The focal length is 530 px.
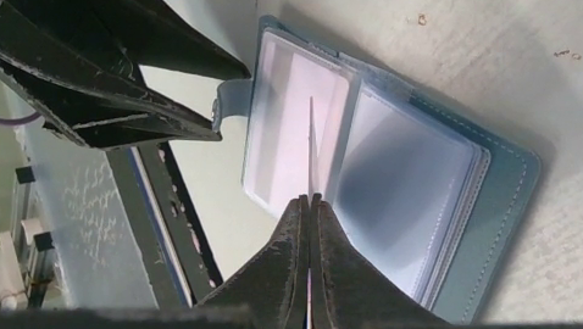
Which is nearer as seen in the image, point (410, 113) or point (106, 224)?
point (410, 113)

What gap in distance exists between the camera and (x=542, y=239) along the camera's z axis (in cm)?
17.2

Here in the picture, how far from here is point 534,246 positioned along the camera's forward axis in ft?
0.574

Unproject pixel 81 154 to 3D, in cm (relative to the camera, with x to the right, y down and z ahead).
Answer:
(-24.5, -1.2, 62.3)

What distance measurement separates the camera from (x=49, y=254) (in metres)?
0.862

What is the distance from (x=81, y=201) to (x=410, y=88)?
0.555m

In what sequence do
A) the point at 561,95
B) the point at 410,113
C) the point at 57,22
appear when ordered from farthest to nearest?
the point at 57,22 > the point at 410,113 > the point at 561,95

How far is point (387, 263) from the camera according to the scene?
8.53 inches

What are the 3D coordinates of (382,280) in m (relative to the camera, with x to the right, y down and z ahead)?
(0.015, 0.020, 0.089)

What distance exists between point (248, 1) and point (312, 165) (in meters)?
0.108

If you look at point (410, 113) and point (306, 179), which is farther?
point (306, 179)

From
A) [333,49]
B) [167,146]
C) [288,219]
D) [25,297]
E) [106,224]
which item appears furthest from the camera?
[25,297]

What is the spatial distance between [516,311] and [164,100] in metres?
0.188

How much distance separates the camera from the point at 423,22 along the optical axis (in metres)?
0.197

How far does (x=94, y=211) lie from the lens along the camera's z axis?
2.001 feet

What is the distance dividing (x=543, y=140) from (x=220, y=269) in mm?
264

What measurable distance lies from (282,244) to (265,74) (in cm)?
16.6

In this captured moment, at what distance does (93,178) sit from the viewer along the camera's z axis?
1.948 ft

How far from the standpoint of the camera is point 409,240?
0.672 ft

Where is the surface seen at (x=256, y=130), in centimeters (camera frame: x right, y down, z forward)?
(-1.8, -1.8, 27.7)

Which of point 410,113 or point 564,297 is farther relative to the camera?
point 410,113

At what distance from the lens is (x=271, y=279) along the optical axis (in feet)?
0.293

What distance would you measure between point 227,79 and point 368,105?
4.74 inches
